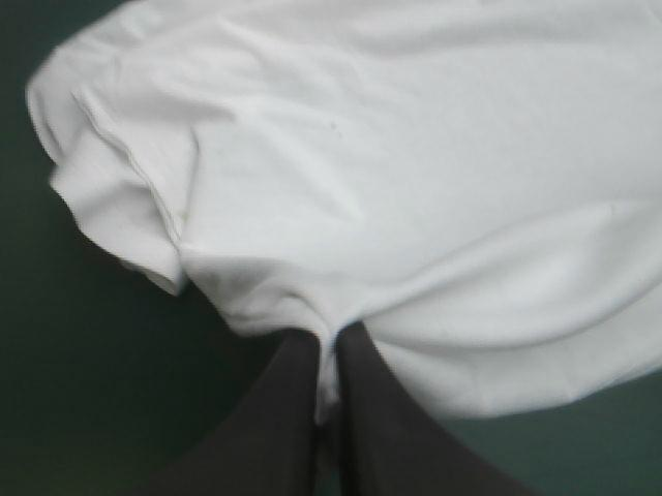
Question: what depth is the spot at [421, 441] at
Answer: Depth: 0.071 m.

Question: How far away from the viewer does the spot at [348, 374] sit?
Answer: Close to 0.091 m.

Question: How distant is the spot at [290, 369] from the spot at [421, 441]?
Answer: ~0.029 m

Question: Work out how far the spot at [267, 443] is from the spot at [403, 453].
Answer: Just about 0.018 m.

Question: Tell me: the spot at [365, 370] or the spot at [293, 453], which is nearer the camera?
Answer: The spot at [293, 453], it seems.

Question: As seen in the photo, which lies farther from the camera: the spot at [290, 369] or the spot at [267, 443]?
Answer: The spot at [290, 369] is the more distant one.

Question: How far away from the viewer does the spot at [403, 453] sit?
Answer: Maybe 0.067 m.

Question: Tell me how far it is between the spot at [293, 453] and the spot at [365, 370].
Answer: approx 0.027 m

